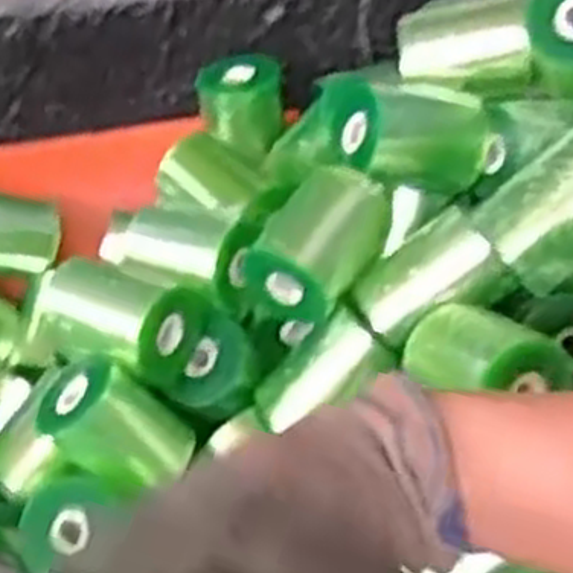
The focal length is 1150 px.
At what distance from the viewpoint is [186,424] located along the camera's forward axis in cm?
74.6

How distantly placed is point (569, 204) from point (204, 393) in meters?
0.256

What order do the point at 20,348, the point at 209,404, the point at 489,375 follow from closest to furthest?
the point at 489,375 → the point at 209,404 → the point at 20,348

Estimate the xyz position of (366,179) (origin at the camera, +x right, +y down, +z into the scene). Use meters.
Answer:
(0.050, -0.068, 0.743)

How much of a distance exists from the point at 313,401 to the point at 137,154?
0.353 meters

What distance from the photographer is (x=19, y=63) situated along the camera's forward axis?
0.926 metres

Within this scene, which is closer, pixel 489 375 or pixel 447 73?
pixel 489 375

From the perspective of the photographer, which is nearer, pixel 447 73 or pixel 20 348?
pixel 447 73

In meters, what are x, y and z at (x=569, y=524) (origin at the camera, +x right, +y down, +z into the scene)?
(0.083, 0.071, 0.346)

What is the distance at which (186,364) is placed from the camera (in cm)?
74.8

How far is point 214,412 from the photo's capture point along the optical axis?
752 mm

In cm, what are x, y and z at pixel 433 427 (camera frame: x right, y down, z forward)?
(4.4, 4.2, 34.7)

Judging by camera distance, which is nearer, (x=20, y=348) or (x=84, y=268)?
(x=84, y=268)

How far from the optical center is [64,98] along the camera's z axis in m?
0.961

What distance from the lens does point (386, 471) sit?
343 millimetres

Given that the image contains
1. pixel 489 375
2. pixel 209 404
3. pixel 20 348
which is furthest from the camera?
pixel 20 348

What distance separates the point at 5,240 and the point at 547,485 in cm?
62.5

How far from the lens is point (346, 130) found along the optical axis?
0.754 metres

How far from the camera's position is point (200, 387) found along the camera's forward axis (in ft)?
2.474

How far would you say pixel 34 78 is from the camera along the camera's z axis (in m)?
0.940

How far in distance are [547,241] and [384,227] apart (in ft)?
0.380

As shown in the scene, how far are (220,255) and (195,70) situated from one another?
263mm

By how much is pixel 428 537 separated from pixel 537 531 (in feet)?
0.105
